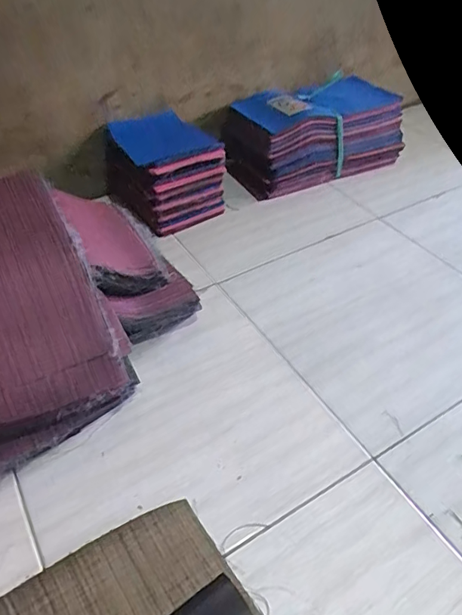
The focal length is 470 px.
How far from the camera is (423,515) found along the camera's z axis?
0.555 meters

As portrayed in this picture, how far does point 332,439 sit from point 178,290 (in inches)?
12.46

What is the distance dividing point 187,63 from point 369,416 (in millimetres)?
795

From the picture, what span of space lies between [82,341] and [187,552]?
28.5cm

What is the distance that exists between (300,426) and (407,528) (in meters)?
0.171

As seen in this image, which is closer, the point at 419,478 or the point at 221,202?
the point at 419,478

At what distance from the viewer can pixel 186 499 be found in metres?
0.560

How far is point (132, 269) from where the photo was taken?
68.5 centimetres

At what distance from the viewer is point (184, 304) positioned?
72.5cm

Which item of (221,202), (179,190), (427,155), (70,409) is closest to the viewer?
(70,409)

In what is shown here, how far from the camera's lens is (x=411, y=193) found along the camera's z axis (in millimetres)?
1095

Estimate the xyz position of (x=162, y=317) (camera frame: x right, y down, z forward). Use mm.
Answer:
(-105, 15, 722)

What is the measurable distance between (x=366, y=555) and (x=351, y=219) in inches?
26.74

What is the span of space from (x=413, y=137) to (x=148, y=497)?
3.752ft

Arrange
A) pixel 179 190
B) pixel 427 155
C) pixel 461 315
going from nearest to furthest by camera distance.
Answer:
pixel 461 315 < pixel 179 190 < pixel 427 155

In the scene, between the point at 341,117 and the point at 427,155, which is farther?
the point at 427,155

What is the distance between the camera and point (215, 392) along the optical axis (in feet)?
2.239

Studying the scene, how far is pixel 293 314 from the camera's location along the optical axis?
0.799 metres

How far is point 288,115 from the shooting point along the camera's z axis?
1016mm

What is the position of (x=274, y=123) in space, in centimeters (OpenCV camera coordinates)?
(9.3, -39.2, 100.3)

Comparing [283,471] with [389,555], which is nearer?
[389,555]

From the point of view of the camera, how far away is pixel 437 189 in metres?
1.093

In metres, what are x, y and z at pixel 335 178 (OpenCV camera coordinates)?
(0.244, -0.303, 1.104)
